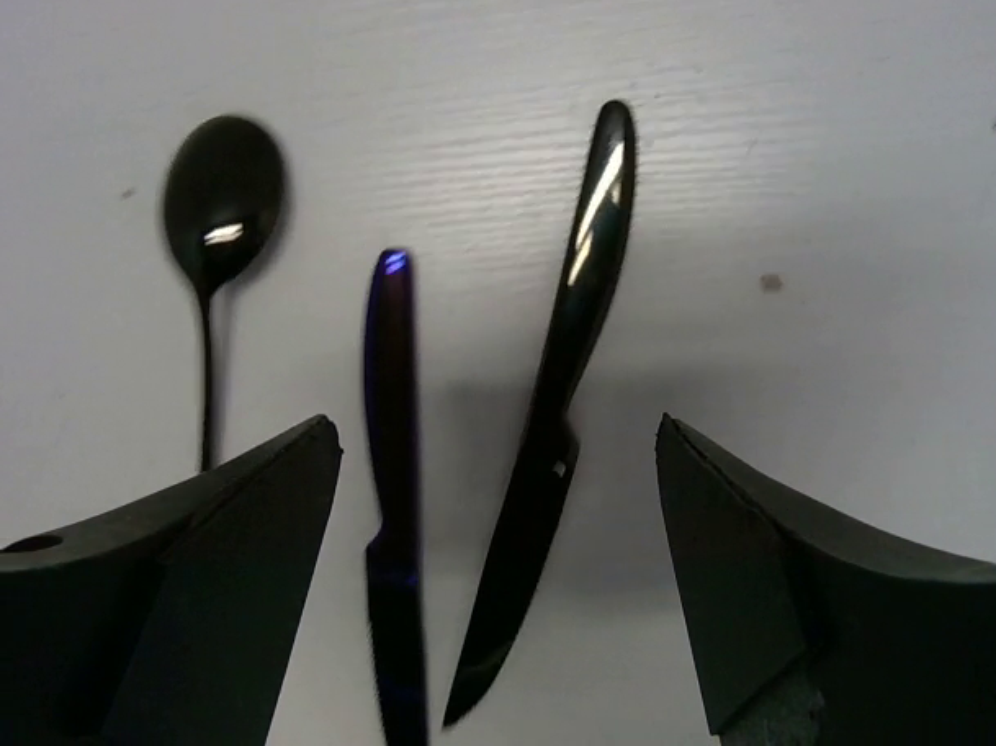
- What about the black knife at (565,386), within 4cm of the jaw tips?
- No.
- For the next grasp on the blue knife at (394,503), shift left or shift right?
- Left.
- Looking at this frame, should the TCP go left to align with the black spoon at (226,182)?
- Yes.
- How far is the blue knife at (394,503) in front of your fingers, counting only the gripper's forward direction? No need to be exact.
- 2cm.
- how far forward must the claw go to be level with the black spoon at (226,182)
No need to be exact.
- 9cm.
